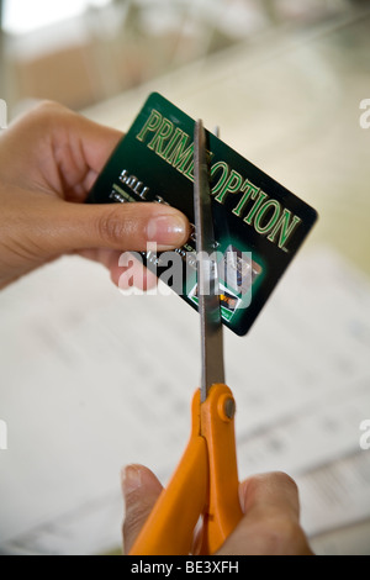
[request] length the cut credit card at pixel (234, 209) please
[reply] My estimate is 8.5 cm.
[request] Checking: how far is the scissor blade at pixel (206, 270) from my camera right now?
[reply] That's 34.0 cm.
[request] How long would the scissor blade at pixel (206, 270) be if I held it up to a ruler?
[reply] Best guess, 10.7 cm.
